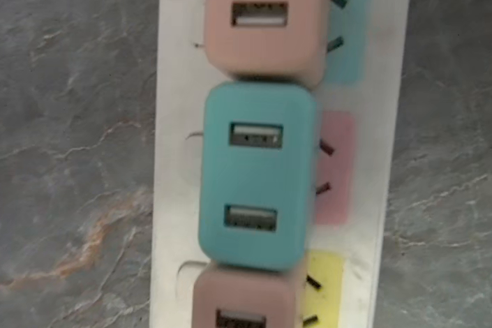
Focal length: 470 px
1. Let's figure out how wide the teal socket block at [260, 118] is.
Around 0.026 metres across.
